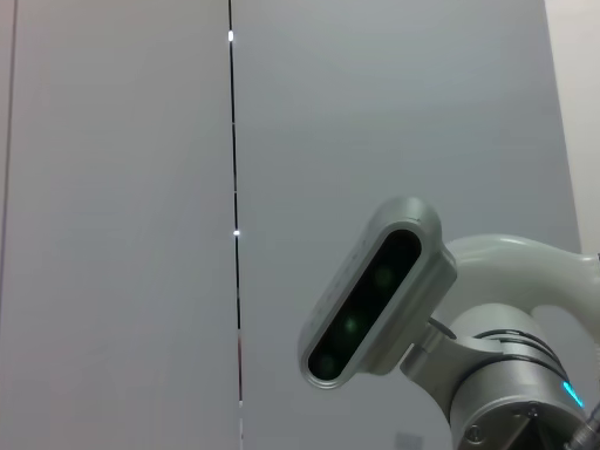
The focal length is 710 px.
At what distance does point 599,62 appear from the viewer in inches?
78.09

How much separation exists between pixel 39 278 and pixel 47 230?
0.040 meters

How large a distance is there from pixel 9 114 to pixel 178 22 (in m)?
0.329

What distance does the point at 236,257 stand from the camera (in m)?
0.884

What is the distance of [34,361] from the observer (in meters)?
0.525

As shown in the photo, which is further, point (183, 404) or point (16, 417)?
point (183, 404)

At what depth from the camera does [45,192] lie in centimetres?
55.7

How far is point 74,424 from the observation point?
564 mm

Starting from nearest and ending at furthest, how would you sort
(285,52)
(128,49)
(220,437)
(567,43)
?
1. (128,49)
2. (220,437)
3. (285,52)
4. (567,43)

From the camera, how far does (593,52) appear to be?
1979 mm

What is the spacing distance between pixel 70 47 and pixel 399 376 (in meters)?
0.491

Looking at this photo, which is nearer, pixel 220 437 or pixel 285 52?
pixel 220 437

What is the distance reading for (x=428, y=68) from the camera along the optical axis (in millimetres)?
849

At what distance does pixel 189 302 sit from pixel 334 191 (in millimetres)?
228

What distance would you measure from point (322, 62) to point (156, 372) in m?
0.436

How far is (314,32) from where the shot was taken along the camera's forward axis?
35.62 inches

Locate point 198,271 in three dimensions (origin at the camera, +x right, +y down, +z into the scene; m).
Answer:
(-0.112, 0.051, 0.785)

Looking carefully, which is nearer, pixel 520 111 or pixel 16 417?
pixel 16 417

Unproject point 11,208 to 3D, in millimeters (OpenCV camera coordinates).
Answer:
(-212, -13, 519)

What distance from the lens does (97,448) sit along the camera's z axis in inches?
23.28

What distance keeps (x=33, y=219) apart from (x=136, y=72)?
0.756ft

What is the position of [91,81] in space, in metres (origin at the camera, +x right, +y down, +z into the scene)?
(-0.186, -0.129, 0.636)

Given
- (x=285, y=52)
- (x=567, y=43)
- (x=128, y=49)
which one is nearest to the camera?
(x=128, y=49)
